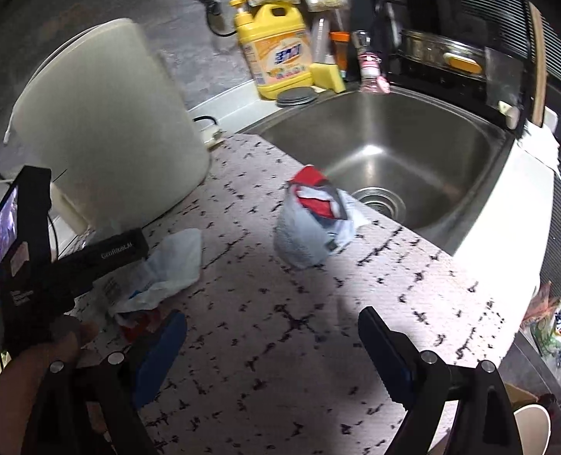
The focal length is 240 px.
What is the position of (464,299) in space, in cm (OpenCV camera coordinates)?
(13.4, 4.9, 12.7)

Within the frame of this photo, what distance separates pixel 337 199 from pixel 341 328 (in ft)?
0.279

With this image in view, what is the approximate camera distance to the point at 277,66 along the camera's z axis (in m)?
0.401

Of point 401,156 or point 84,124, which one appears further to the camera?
point 401,156

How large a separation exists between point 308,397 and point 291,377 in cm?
1.9

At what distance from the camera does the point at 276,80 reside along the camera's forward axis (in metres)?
0.422

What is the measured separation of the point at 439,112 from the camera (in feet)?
1.057

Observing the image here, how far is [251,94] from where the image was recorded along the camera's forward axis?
0.472 meters

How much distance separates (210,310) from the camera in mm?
184

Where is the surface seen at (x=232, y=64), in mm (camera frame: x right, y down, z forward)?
(-99, -358, 420)

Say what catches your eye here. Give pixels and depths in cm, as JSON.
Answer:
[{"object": "crumpled wrapper", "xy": [310, 226], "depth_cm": 15.4}, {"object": "sink", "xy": [406, 149], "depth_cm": 42.5}]

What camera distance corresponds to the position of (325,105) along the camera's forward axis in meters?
0.412

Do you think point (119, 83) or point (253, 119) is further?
point (253, 119)

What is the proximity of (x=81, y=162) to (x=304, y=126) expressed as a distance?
0.366 m

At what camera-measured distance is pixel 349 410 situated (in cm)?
10.9

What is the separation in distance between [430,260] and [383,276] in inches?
1.62

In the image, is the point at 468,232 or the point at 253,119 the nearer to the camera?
the point at 468,232

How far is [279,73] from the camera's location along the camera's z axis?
0.414 m
